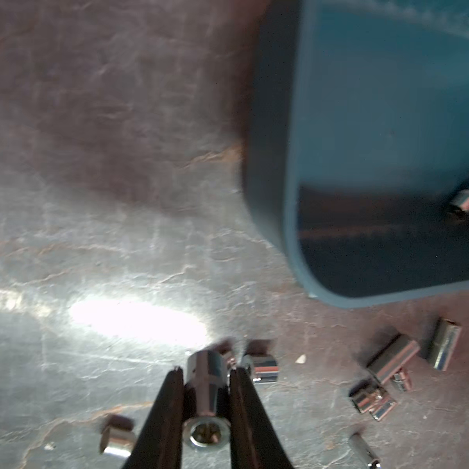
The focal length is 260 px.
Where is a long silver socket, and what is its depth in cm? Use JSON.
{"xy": [448, 331], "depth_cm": 26.0}
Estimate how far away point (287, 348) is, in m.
0.215
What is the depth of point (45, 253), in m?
0.144
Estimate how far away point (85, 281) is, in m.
0.154
